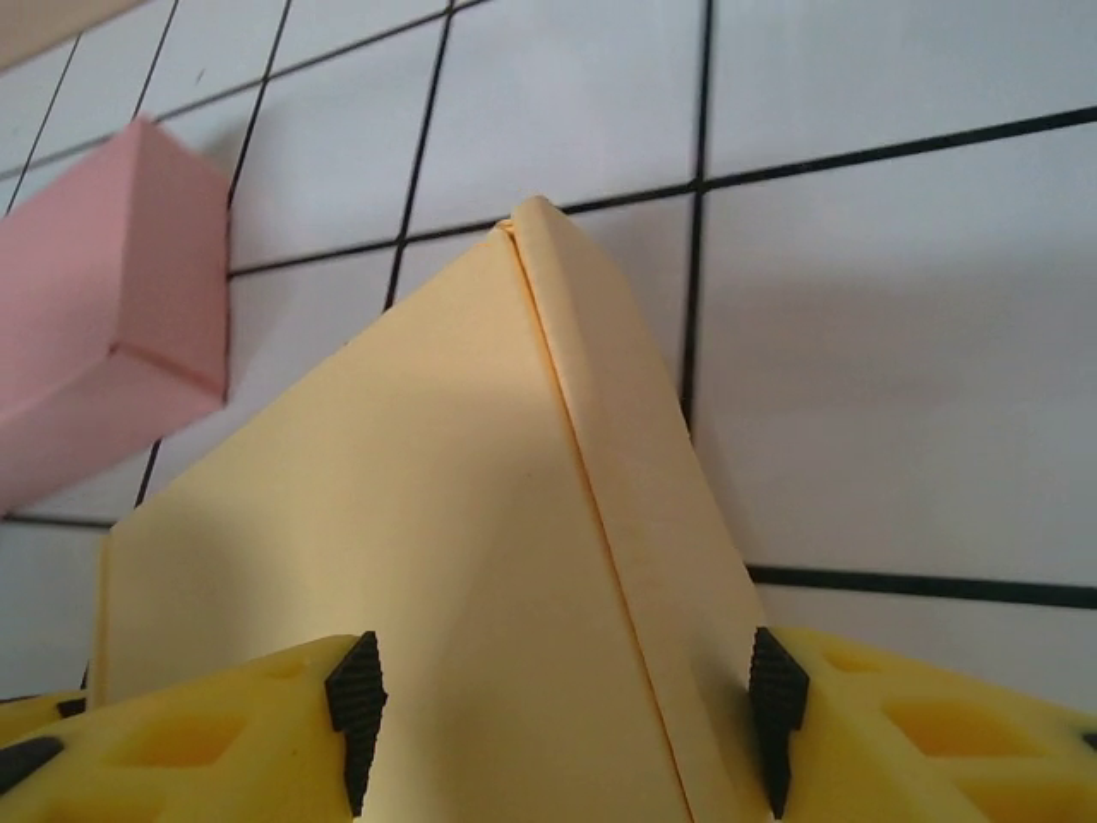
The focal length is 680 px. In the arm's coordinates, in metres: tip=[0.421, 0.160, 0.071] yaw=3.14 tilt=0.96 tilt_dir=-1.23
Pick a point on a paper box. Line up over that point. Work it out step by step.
Paper box: pixel (477, 489)
Going straight down, the gripper lands at: (568, 669)
Gap right in the image ≈ -0.015 m
Gap up in the image ≈ 0.028 m
Image right, in the arm's axes = (cos(yaw), sin(yaw)) = (cos(3.14), sin(3.14)) = (-1.000, 0.002)
Image up, in the arm's axes = (-sin(yaw), cos(yaw)) = (-0.002, -1.000)
Move = gap right × image right + gap up × image up = -0.015 × (-1.000, 0.002) + 0.028 × (-0.002, -1.000) = (0.015, -0.028) m
Target = tip + move = (0.421, 0.160) + (0.015, -0.028) = (0.436, 0.132) m
Distance to move = √(0.015² + (-0.028)²) = 0.032 m
Lined up before moving (within 0.02 m)? 0.032 ≥ 0.02, so no
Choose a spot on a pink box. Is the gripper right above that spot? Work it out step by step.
Pink box: pixel (115, 256)
Going straight down, the gripper lands at: (568, 669)
Gap right in the image ≈ -0.163 m
Gap up in the image ≈ 0.134 m
Image right, in the arm's axes = (cos(yaw), sin(yaw)) = (cos(3.14), sin(3.14)) = (-1.000, 0.002)
Image up, in the arm's axes = (-sin(yaw), cos(yaw)) = (-0.002, -1.000)
Move = gap right × image right + gap up × image up = -0.163 × (-1.000, 0.002) + 0.134 × (-0.002, -1.000) = (0.163, -0.134) m
Target = tip + move = (0.421, 0.160) + (0.163, -0.134) = (0.584, 0.026) m
Distance to move = √(0.163² + (-0.134)²) = 0.211 m
Lined up (within 0.02 m)? 0.211 ≥ 0.02, so no
